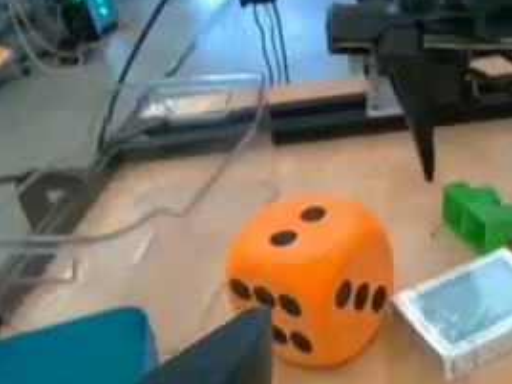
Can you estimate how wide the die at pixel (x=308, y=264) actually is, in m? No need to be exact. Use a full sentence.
A gripper closing on the die at pixel (x=308, y=264) needs an opening of about 0.10 m.
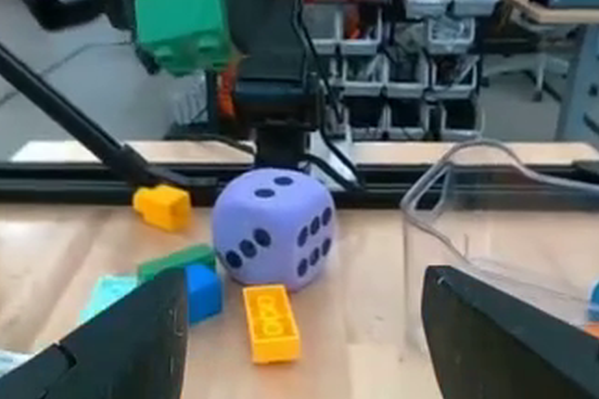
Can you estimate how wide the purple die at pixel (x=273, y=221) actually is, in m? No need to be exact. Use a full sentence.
A gripper closing on the purple die at pixel (x=273, y=221) needs an opening of about 0.11 m.
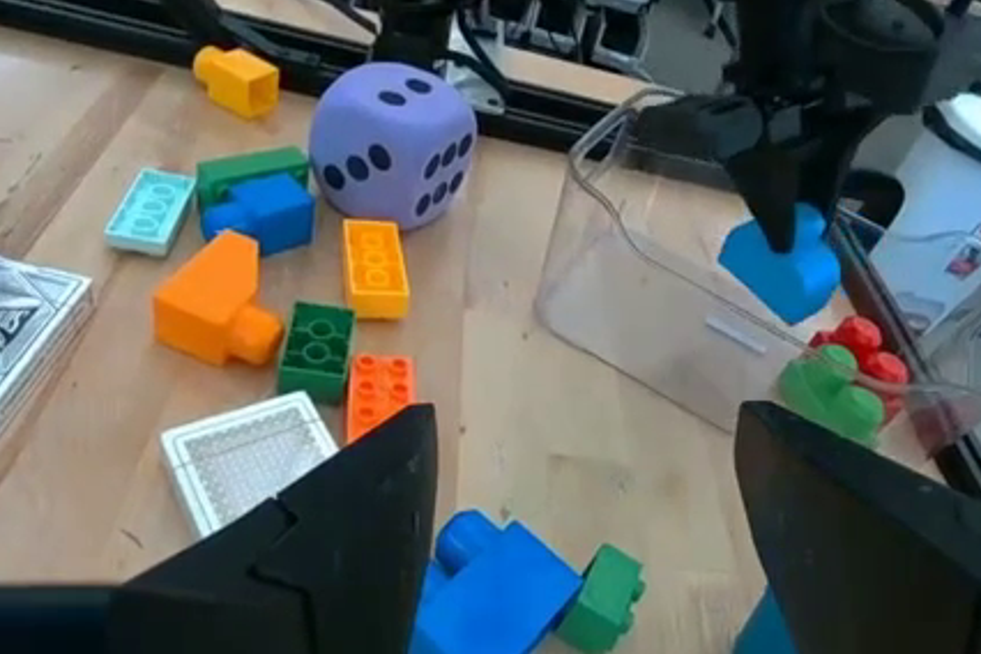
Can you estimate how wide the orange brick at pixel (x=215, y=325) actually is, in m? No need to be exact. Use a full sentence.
A gripper closing on the orange brick at pixel (x=215, y=325) needs an opening of about 0.05 m.
